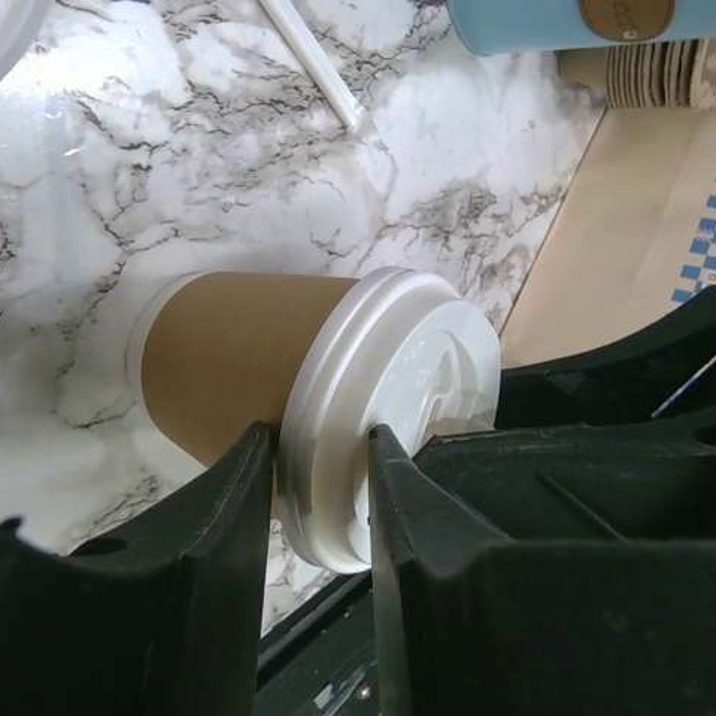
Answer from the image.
For someone facing the lens head-on, which arm, right or left, would have to reach across their body to touch the taller light-blue cup? right
Would the taller light-blue cup need a longer hook than the white lid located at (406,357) to pull it in to the camera? yes
Suppose the lens is sharp at the distance of the taller light-blue cup. Is the white lid blurry from being behind the focus or in front of the focus? in front of the focus
